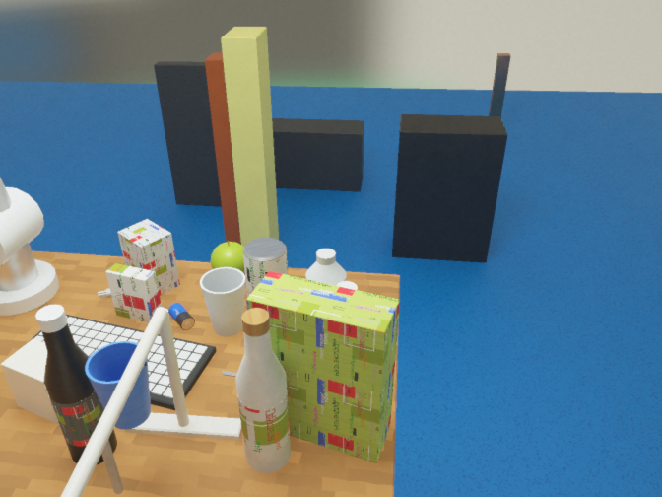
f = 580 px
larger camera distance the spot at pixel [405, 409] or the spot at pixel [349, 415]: spot at pixel [405, 409]
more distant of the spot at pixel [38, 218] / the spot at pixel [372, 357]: spot at pixel [38, 218]
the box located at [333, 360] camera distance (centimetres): 68.6
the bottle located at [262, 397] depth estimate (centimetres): 66.7
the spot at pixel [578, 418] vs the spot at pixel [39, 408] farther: spot at pixel [578, 418]
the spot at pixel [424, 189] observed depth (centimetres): 266.2
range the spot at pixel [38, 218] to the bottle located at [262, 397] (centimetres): 60.1
